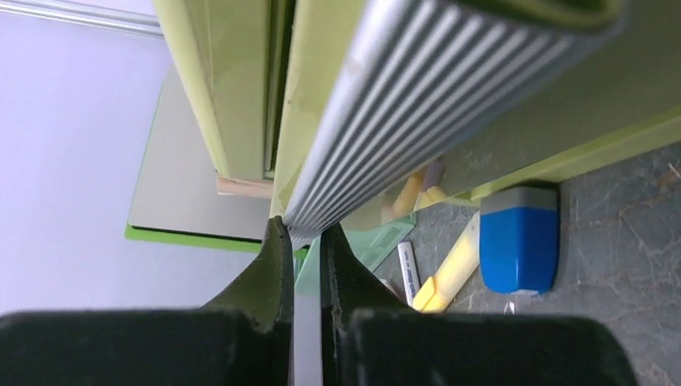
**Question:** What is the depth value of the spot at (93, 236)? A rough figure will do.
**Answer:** Around 76 cm.

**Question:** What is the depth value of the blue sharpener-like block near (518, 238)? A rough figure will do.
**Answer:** Around 22 cm.

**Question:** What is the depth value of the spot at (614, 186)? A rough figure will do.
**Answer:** Around 19 cm.

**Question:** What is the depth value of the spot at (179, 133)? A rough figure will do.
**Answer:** Around 55 cm.

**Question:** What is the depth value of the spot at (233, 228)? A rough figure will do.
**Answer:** Around 54 cm.

